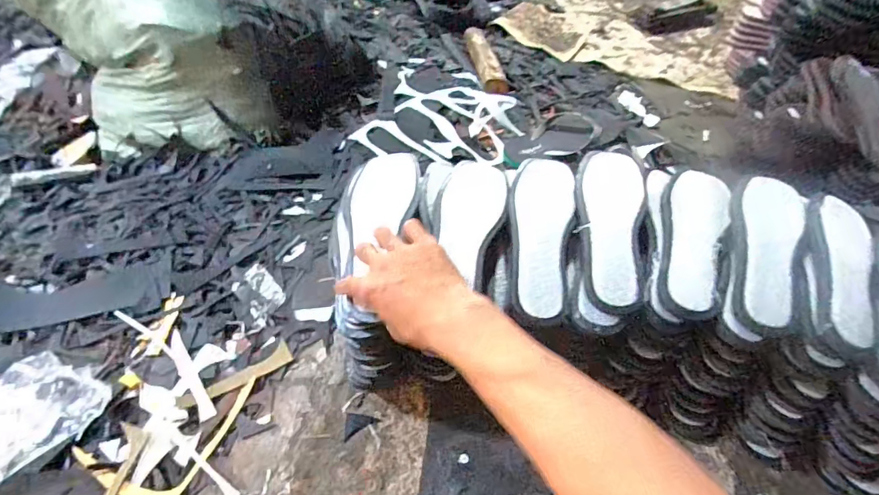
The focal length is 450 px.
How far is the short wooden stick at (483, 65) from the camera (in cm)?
114.3
